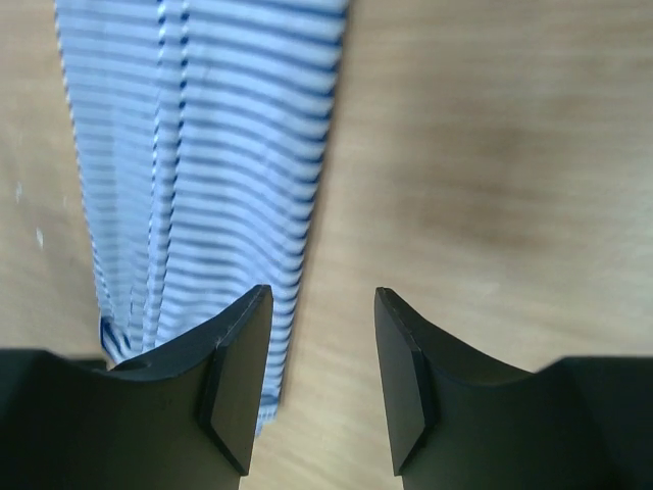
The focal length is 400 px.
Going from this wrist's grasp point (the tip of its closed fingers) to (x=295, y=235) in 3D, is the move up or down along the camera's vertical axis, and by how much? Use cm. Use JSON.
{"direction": "up", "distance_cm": 2.3}

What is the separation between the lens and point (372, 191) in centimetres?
17.8

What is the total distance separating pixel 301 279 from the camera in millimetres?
219

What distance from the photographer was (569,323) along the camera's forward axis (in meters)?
0.156

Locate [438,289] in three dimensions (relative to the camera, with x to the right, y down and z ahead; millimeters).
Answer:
(50, 20, 180)

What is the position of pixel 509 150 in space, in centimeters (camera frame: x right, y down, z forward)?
(6.6, -3.4, 14.5)

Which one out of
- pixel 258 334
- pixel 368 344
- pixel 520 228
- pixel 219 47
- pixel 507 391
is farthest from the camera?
pixel 368 344

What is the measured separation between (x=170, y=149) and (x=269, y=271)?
89 mm

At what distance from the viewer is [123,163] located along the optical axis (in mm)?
250

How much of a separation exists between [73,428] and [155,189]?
0.228 meters

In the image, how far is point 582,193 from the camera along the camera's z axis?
139mm

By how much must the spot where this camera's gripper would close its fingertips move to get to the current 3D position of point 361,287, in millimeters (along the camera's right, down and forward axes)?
(20, 3, 51)

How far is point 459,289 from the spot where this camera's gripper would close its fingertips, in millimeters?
65

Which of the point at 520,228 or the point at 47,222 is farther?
the point at 47,222

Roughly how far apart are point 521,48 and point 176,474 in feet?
0.499

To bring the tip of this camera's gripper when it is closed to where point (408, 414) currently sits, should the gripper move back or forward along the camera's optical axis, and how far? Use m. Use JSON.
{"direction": "back", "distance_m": 0.064}

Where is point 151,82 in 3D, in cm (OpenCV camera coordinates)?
(-9.6, -8.8, 21.6)

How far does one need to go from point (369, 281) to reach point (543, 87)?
0.108 meters

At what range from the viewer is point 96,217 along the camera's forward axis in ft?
0.925

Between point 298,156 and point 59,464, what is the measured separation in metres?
0.162

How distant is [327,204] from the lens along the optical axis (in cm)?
19.3

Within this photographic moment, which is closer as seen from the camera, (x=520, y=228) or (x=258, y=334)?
(x=258, y=334)

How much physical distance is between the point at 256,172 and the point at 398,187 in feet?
0.245

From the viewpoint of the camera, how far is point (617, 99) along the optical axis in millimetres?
124

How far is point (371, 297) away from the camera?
0.654 ft

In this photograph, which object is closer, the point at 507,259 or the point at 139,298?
the point at 507,259

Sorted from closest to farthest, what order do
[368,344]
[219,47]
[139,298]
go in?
[219,47]
[368,344]
[139,298]
